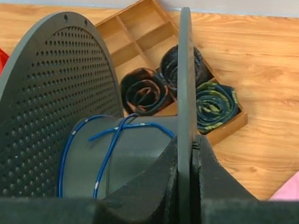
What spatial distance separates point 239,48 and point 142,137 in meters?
0.549

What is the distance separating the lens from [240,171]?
558 mm

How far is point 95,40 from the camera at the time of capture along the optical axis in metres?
0.197

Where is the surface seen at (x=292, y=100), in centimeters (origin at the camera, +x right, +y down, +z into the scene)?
(26.3, -2.1, 58.5)

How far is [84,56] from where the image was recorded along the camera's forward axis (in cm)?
18.2

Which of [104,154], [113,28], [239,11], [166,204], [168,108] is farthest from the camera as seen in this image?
[113,28]

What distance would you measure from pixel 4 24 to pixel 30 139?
808 millimetres

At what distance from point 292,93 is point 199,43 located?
0.714 ft

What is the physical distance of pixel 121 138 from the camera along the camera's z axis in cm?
16.8

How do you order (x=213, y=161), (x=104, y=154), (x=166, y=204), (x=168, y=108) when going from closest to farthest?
(x=166, y=204) < (x=213, y=161) < (x=104, y=154) < (x=168, y=108)

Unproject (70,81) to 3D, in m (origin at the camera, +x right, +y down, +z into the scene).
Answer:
(-0.037, -0.015, 0.168)

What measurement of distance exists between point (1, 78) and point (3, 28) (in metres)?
0.804

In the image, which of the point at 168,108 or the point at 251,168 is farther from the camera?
the point at 168,108

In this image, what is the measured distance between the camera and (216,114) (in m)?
0.574

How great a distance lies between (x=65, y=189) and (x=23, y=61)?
0.196 feet

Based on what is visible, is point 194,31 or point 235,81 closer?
point 235,81

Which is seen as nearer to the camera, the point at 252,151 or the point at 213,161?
the point at 213,161

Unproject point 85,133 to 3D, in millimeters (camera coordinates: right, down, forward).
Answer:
(-30, 10, 170)

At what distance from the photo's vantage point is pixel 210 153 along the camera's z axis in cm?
11.7

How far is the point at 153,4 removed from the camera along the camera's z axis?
2.412ft

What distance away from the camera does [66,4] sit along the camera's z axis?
32.83 inches

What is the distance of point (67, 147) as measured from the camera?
164 mm

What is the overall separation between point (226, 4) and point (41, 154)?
2.063ft
